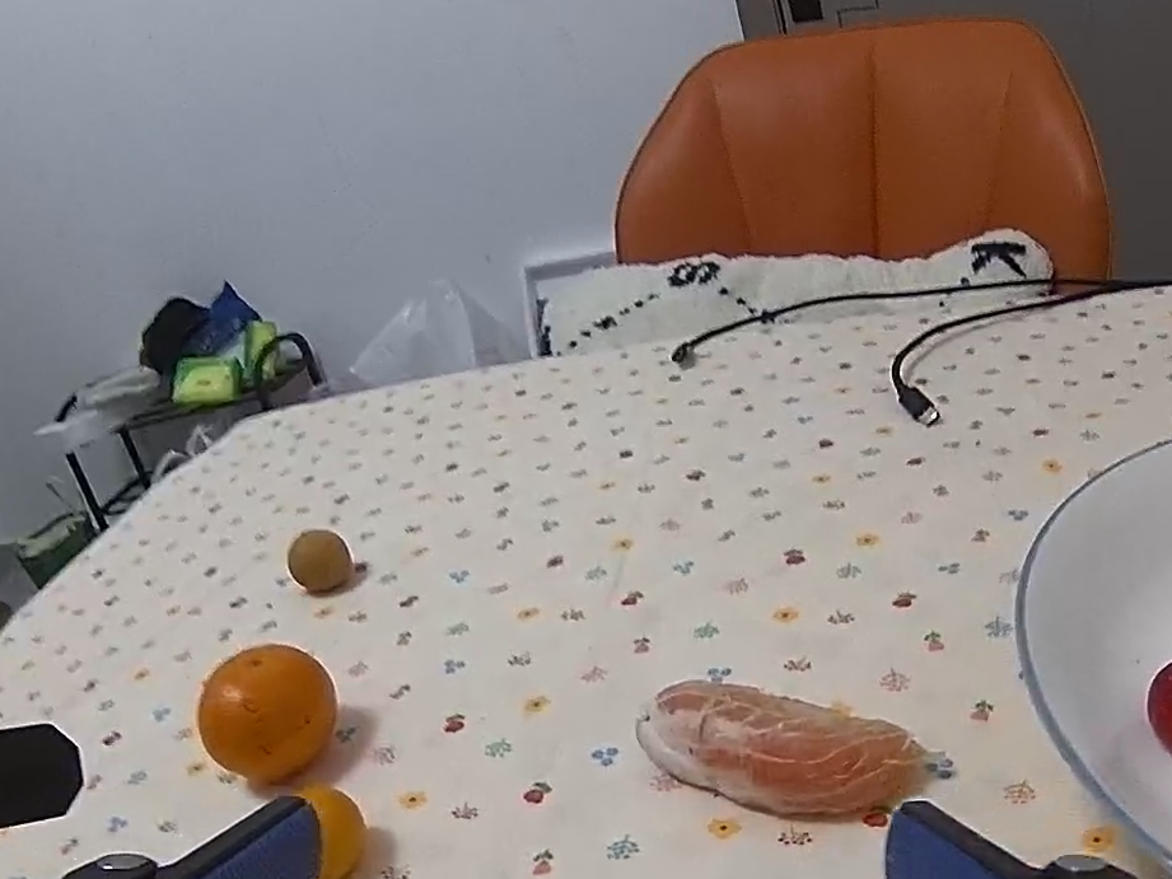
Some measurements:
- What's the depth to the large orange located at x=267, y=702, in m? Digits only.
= 0.261
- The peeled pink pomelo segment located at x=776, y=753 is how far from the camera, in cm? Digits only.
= 21.6
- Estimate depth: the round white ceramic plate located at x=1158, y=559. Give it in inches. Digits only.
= 9.2
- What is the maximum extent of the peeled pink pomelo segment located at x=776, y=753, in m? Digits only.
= 0.072
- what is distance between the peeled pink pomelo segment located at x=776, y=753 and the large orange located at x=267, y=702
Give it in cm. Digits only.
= 14.4
